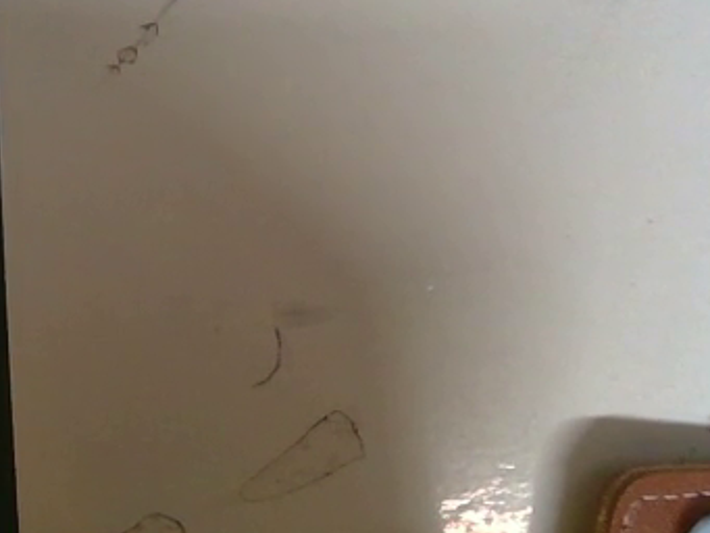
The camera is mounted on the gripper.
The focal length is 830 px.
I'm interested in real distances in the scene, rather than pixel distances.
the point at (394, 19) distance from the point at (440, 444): 0.049 m.
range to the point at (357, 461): 0.097 m.
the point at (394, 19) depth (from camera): 0.090 m.
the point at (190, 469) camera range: 0.091 m.
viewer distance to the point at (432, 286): 0.096 m.
